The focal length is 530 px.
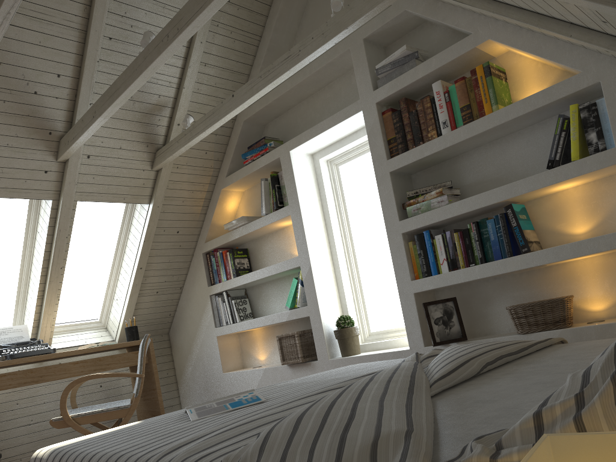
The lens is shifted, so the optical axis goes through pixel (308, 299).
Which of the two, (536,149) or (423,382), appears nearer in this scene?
(423,382)

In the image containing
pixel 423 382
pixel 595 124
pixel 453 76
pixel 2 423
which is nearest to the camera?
pixel 423 382

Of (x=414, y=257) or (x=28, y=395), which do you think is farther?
(x=28, y=395)

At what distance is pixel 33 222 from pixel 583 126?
3.14 m

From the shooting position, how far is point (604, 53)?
2033 millimetres

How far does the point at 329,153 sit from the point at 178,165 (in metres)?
1.05

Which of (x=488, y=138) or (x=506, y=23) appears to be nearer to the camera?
(x=506, y=23)

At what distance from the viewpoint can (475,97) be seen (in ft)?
8.09

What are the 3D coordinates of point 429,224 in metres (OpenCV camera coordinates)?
(0.61, -0.38, 2.66)

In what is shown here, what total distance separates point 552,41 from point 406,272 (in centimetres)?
121

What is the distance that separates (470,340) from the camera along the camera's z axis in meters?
2.62

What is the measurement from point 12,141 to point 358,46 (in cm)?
194

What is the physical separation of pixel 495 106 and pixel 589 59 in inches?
16.2

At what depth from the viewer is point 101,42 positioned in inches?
110

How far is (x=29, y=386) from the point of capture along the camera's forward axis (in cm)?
372

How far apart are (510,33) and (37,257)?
3010 millimetres

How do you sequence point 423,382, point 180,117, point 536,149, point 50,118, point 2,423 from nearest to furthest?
point 423,382 < point 536,149 < point 50,118 < point 180,117 < point 2,423

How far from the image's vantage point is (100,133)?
3120 mm

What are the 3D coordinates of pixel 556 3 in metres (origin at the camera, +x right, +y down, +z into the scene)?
(0.70, -0.83, 1.49)

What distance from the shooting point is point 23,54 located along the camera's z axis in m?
2.64

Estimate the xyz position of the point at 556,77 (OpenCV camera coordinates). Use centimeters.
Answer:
(111, -99, 236)

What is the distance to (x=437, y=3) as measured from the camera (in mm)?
2523

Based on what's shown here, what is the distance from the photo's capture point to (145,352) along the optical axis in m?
2.82
